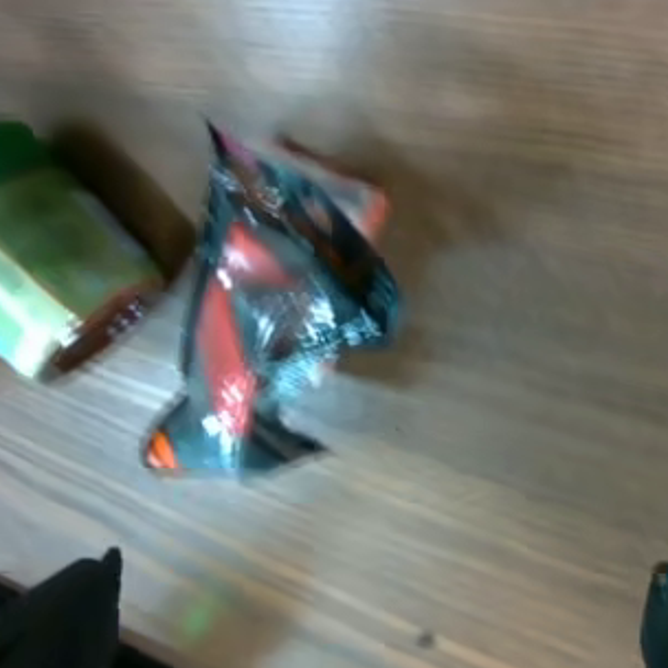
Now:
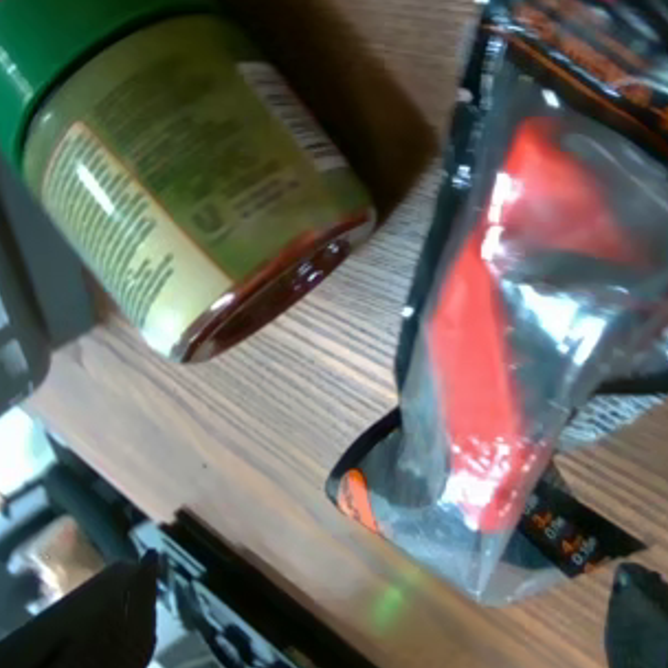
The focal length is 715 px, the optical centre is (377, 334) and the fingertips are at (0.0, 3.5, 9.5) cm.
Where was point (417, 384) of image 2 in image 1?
[194, 368]
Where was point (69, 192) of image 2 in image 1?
out of view
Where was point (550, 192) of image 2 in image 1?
[251, 257]
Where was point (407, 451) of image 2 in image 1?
[192, 411]
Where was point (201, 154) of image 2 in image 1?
[54, 243]
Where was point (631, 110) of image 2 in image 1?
[282, 220]
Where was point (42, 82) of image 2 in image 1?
out of view
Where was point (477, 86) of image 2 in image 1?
[211, 208]
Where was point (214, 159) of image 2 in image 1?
[62, 246]
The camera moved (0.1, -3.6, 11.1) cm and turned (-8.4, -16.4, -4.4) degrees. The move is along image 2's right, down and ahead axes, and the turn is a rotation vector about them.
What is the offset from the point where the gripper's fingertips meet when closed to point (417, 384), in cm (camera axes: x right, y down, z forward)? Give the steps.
Same point in image 1: (194, 368)
Lens distortion: small
With the camera's turn undone = (194, 368) rotated by (8.4, 16.4, 4.4) degrees = (404, 257)
Disparity in y = 257 − 384 = -127 px
Pixels from centre = 257 − 334 = -77 px
Depth = (focal length × move down − pixels from centre × move ahead) / disparity = (715 × (-3.6) − (-77) × 11.1) / (-127) = (-2574 − (-854.7)) / (-127) = -1719.3 / (-127) = 13.5 cm
Right of the camera = (x − centre x) × depth / focal length = (417 − 377) × 13.5 / 715 = 0.8 cm
Down from the camera = (y − centre y) × depth / focal length = (384 − 334) × 13.5 / 715 = 0.9 cm
Offset = (right, down, depth) − fingertips = (0.8, 0.9, 13.5) − (0.0, 3.5, 9.5) = (0.8, -2.6, 4.0) cm
Would the fingertips close on that exact spot? no
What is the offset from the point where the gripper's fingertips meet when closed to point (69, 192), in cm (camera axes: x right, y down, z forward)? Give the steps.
Same point in image 1: out of view, so can't triangulate
Depth by eye ≈ 15.5 cm
Right of the camera = (x − centre x) × depth / focal length = (69 − 377) × 15.5 / 715 = -6.7 cm
Down from the camera = (y − centre y) × depth / focal length = (192 − 334) × 15.5 / 715 = -3.1 cm
Offset = (right, down, depth) − fingertips = (-6.7, -3.1, 15.5) − (0.0, 3.5, 9.5) = (-6.7, -6.6, 6.0) cm
Would the fingertips close on that exact spot? no
